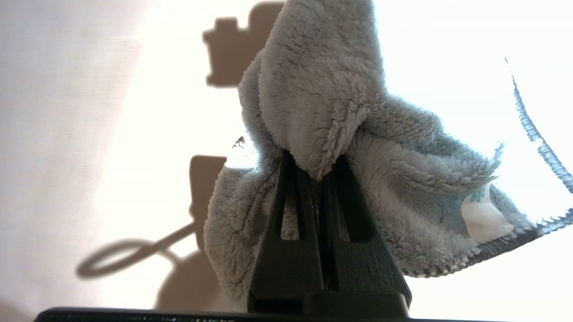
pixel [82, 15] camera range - 18.1 centimeters
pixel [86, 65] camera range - 18.3 centimeters
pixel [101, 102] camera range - 18.3 centimeters
